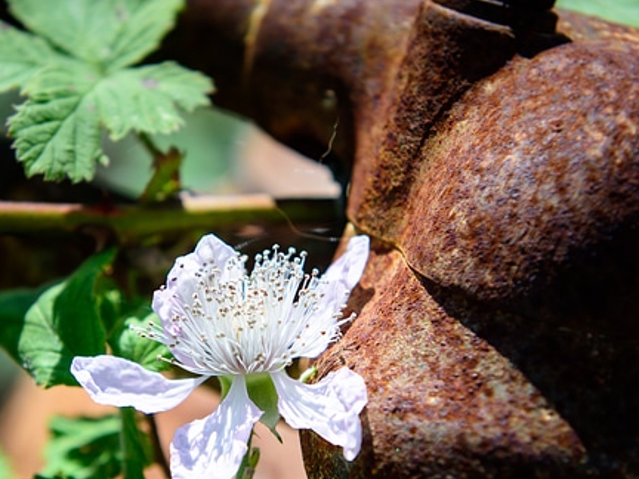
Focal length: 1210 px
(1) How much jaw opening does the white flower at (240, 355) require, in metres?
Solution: around 0.035 metres
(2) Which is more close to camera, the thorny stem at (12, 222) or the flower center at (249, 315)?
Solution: the flower center
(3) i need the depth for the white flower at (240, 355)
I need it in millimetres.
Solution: around 146 millimetres
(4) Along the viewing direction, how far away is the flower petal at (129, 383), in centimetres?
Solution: around 14.4 centimetres
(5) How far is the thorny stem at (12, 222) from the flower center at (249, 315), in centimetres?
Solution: around 4.5 centimetres
